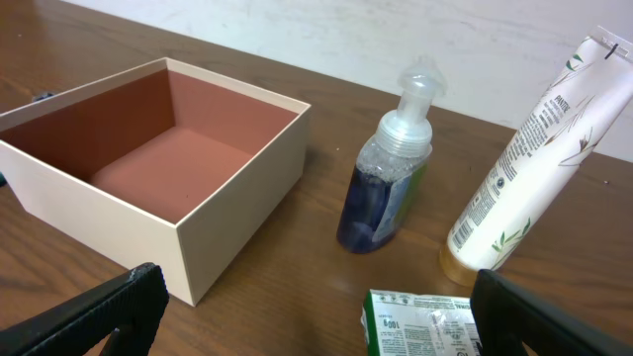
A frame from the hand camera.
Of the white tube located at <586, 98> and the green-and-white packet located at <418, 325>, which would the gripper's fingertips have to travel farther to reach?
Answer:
The white tube.
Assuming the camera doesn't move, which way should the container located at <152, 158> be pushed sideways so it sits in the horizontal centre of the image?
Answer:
Right.
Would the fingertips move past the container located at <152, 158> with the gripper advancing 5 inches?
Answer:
No.
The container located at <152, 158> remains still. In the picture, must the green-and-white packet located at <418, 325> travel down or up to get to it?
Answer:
Up.
